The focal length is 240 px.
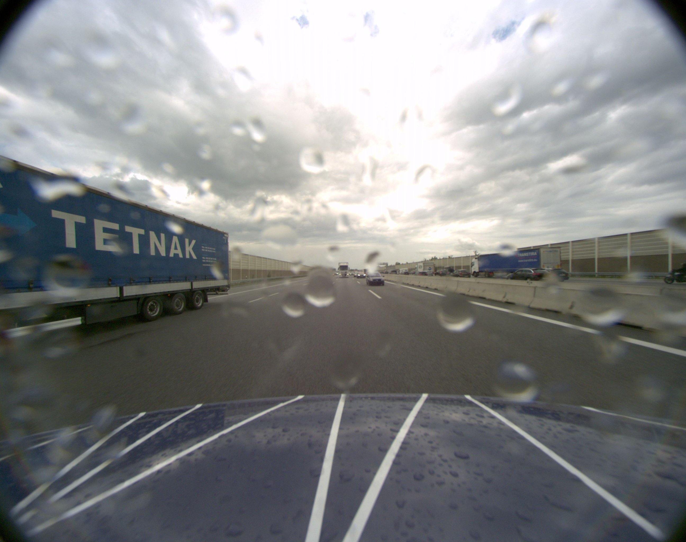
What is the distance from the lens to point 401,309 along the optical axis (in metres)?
10.2

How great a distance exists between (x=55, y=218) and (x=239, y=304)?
8.22 m

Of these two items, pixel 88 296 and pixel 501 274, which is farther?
pixel 501 274

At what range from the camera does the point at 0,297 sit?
466 cm

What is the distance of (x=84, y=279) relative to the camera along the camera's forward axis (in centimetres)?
622

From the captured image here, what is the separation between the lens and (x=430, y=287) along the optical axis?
1933cm

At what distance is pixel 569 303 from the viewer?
24.2 feet

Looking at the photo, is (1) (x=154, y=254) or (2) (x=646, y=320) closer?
(2) (x=646, y=320)

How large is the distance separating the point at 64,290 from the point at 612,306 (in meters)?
13.6

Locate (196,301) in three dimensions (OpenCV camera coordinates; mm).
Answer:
(-6702, 1258, 10948)

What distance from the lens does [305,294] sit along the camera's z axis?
1849 cm

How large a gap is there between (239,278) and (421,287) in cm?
3482

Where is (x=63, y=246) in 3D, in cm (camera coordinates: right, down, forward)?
(-674, -65, 578)

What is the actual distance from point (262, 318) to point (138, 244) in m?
4.68

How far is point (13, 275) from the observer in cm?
489

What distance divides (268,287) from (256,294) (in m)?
9.64

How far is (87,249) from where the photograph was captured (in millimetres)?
6334

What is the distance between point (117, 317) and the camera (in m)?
7.11

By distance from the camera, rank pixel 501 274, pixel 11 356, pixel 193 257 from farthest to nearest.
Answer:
pixel 501 274 > pixel 193 257 > pixel 11 356

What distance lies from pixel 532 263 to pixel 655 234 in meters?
13.7

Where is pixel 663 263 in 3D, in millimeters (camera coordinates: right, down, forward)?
(37444, -1209, 28249)

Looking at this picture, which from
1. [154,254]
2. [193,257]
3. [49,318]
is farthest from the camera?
[193,257]

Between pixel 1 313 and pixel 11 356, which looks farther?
pixel 11 356
